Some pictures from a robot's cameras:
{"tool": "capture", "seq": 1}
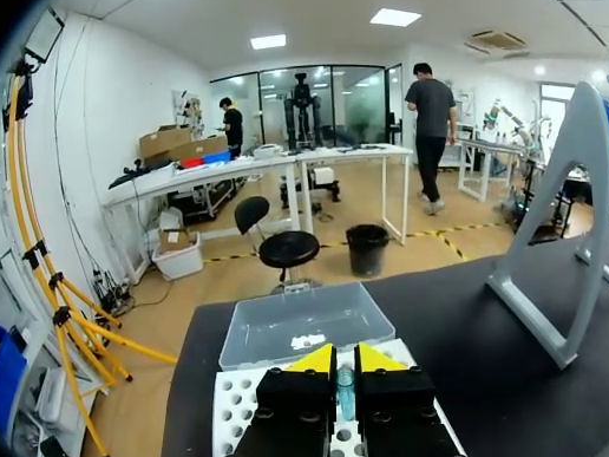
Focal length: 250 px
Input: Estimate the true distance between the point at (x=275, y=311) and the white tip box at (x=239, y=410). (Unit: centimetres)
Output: distance from the point at (x=275, y=311) to the white tip box at (x=239, y=410) is roughly 13.8 cm
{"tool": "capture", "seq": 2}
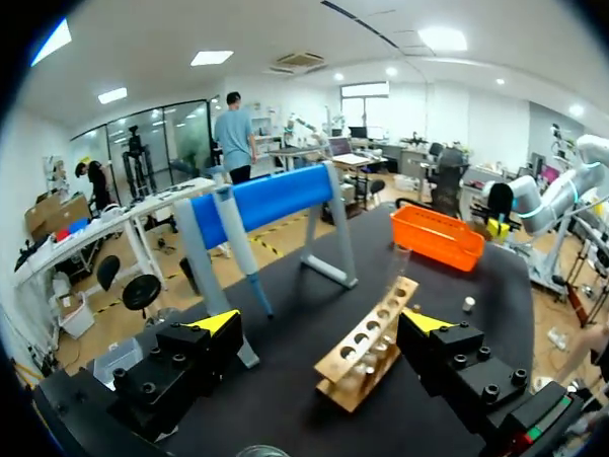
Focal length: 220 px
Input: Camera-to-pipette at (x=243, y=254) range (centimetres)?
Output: The depth of the pipette at (x=243, y=254) is 27.0 cm.
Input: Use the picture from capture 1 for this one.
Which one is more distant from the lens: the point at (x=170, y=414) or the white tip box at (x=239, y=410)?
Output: In terms of distance to the camera, between the point at (x=170, y=414) and the white tip box at (x=239, y=410) the larger belongs to the point at (x=170, y=414).
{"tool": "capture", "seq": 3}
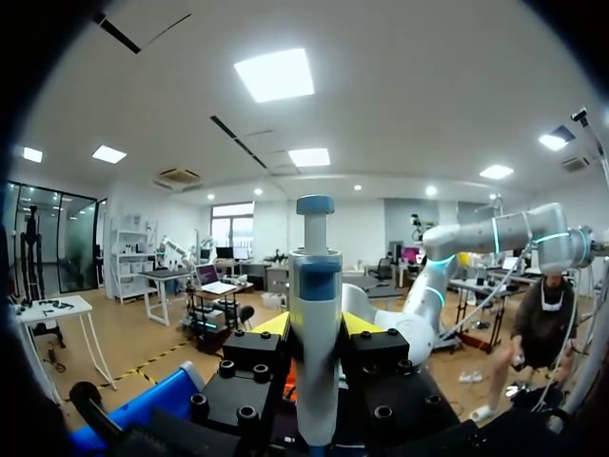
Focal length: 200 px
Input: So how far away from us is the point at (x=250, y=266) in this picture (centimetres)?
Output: The estimated depth of the point at (x=250, y=266) from the camera is 527.3 cm.
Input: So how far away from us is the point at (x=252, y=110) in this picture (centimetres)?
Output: The distance from the camera to the point at (x=252, y=110) is 178.1 cm.
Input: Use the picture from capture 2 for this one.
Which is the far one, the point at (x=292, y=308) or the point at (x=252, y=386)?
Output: Of the point at (x=292, y=308) and the point at (x=252, y=386), the more remote from the camera is the point at (x=292, y=308).
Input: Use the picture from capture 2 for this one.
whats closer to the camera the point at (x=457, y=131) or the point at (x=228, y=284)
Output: Between the point at (x=228, y=284) and the point at (x=457, y=131), the nearer to the camera turns out to be the point at (x=228, y=284).
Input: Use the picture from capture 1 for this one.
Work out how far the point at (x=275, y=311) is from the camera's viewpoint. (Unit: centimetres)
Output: The camera is separated from the point at (x=275, y=311) by 24.9 cm.
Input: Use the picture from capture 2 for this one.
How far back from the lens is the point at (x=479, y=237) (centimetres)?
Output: The distance from the camera to the point at (x=479, y=237) is 50.2 cm.
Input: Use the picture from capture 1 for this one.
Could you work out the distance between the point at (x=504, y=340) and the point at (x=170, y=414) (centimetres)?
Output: A straight line from the point at (x=504, y=340) to the point at (x=170, y=414) would be 34.6 cm long.
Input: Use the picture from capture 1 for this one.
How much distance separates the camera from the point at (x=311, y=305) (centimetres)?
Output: The z-distance from the camera to the point at (x=311, y=305) is 25.1 cm.
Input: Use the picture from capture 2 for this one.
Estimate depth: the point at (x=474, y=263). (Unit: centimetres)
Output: Looking through the camera, the point at (x=474, y=263) is about 49.4 cm away.
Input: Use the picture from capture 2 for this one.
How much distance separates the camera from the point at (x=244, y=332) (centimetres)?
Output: The depth of the point at (x=244, y=332) is 37.4 cm.
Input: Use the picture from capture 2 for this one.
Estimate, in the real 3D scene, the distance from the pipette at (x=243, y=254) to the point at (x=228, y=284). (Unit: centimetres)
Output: The distance separating the pipette at (x=243, y=254) and the point at (x=228, y=284) is roughly 154.8 cm.
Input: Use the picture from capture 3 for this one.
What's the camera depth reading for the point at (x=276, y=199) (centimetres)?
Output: From the lens, the point at (x=276, y=199) is about 547.2 cm away.
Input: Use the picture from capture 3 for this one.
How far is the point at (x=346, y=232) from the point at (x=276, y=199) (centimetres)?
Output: The real-world distance between the point at (x=346, y=232) and the point at (x=276, y=199) is approximately 213.3 cm.
